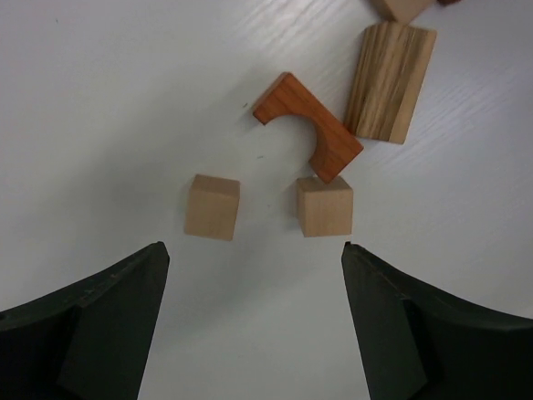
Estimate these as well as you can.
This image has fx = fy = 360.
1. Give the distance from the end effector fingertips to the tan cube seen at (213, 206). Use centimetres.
6.9 centimetres
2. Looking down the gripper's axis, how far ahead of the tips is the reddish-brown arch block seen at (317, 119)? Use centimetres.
7.9 centimetres
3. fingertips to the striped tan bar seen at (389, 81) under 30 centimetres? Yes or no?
yes
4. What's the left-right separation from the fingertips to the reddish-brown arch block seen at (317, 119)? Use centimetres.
right 3.4 centimetres
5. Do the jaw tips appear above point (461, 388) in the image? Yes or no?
yes
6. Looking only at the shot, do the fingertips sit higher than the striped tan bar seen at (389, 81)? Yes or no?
no
